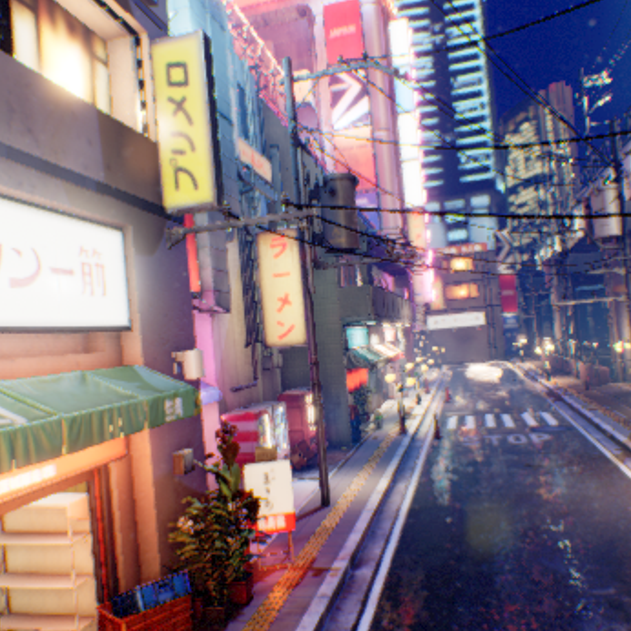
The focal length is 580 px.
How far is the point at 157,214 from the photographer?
841 centimetres

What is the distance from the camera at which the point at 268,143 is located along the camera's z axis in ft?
68.8

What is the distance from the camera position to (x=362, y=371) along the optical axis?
77.3ft

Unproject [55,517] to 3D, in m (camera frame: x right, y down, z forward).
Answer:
(-3.32, 2.58, 7.35)

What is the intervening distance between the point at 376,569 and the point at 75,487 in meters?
5.05

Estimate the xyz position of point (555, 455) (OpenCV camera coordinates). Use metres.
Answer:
(6.88, 4.02, 16.71)

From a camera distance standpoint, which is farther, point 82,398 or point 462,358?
point 462,358

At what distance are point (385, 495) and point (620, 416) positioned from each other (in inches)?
455

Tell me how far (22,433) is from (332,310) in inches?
633

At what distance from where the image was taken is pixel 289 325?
16.6m

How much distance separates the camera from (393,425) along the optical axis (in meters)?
23.2

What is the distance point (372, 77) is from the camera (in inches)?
1647

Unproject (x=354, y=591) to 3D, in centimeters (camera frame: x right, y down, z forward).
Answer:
(59, 422, 878)

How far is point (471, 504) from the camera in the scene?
41.7 ft

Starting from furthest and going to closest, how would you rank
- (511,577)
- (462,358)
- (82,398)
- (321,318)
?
(462,358)
(321,318)
(511,577)
(82,398)

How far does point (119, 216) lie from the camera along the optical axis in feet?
24.4

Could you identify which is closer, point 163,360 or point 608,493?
point 163,360

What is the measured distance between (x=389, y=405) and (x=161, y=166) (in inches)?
896

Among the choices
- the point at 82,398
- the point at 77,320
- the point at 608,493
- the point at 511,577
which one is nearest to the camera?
the point at 82,398

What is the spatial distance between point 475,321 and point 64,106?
60901mm

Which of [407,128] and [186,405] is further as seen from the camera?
[407,128]

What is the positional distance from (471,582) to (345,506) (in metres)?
4.23

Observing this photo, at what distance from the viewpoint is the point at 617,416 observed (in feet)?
68.3
